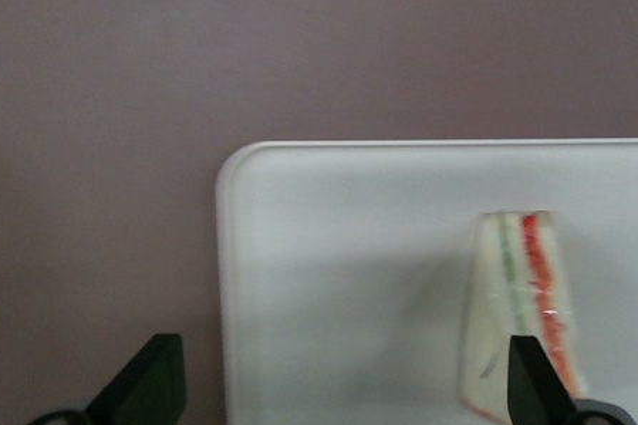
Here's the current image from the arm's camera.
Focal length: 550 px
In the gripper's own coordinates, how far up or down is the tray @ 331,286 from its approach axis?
Down 6.8 centimeters
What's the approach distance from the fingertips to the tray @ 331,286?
About 21.2 centimeters
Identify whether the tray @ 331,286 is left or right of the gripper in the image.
Left
